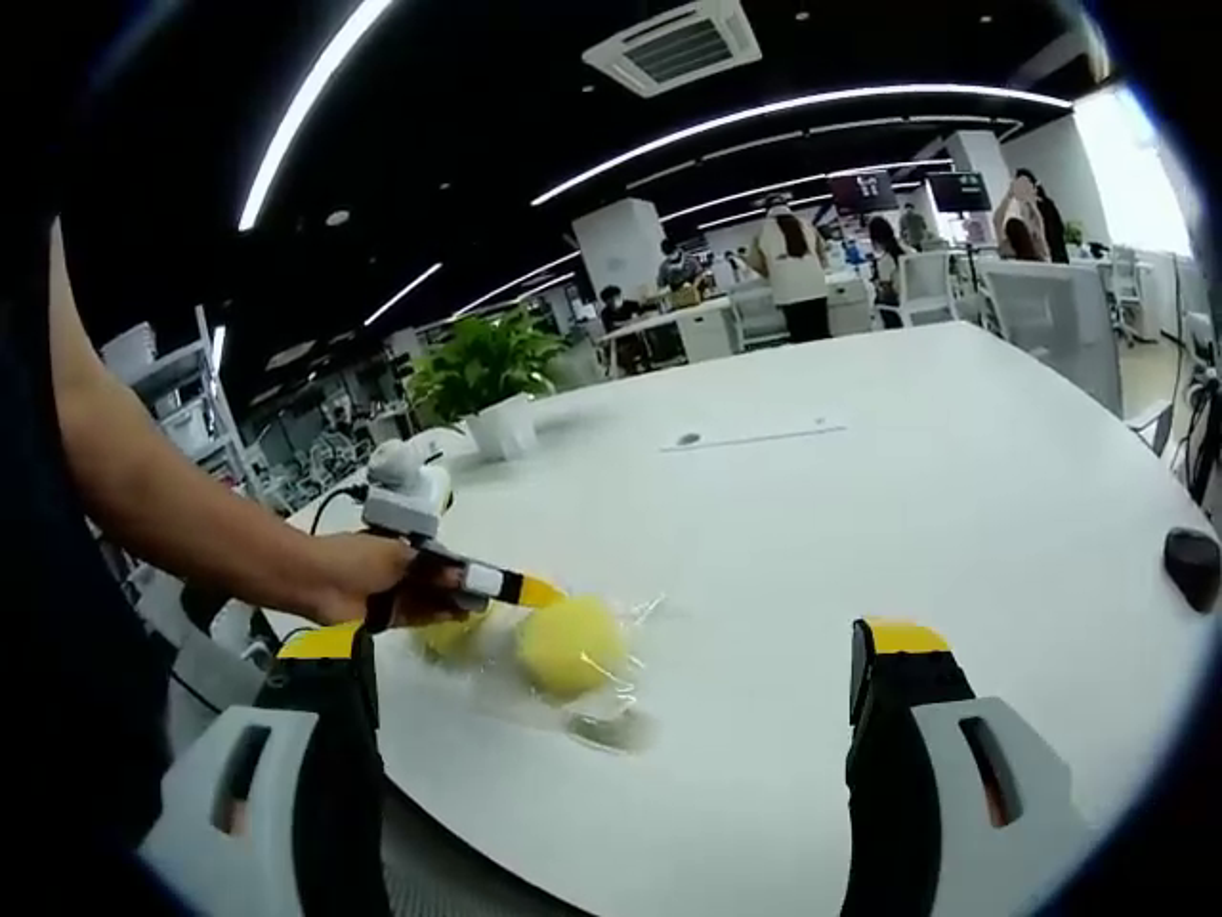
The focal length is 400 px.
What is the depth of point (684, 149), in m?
3.77
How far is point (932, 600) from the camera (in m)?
0.21
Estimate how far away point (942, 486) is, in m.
0.30
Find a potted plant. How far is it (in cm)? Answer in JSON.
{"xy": [478, 381], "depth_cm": 80.1}
